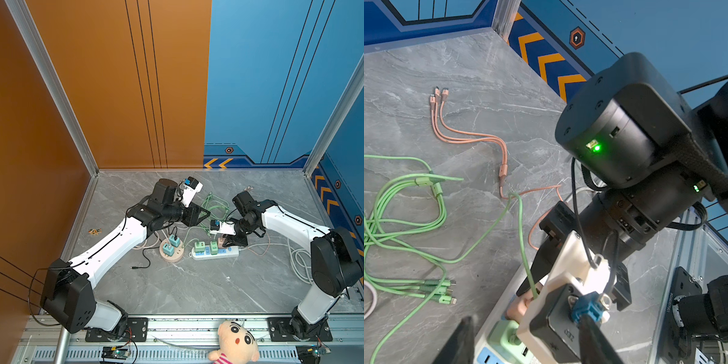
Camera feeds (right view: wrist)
Q1. Give the straight-line distance between the pink plug near (516, 308) and the tool tip.
A1. 16.0 cm

